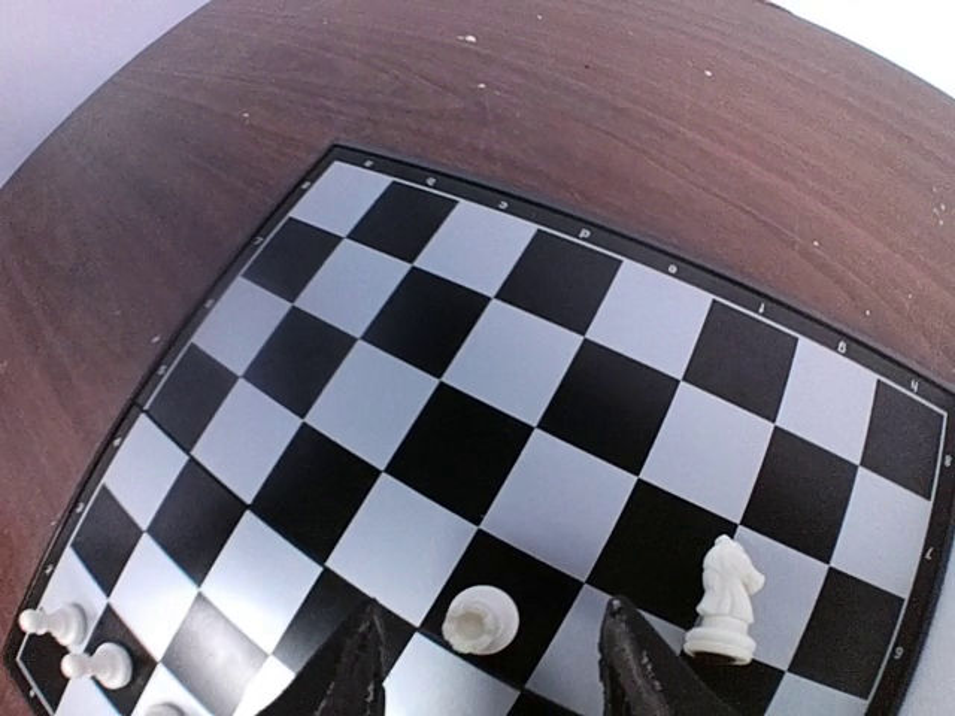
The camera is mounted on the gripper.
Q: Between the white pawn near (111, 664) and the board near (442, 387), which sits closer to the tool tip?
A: board
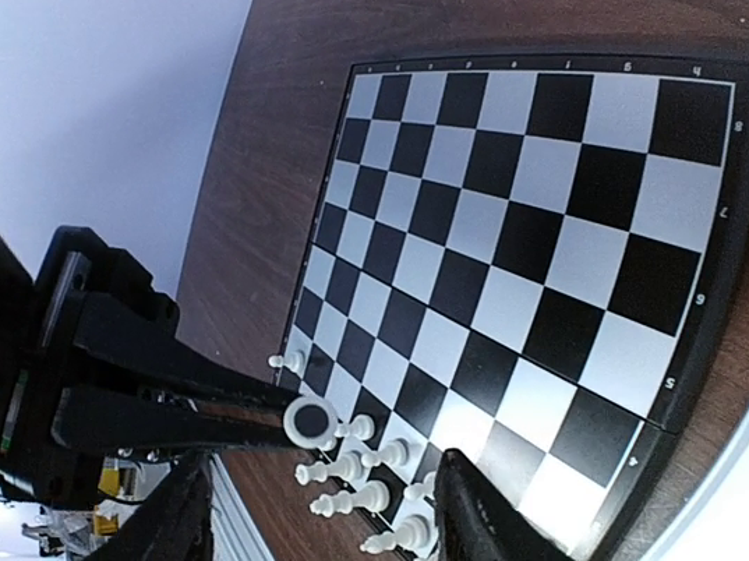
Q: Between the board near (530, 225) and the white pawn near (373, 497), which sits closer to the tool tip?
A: board
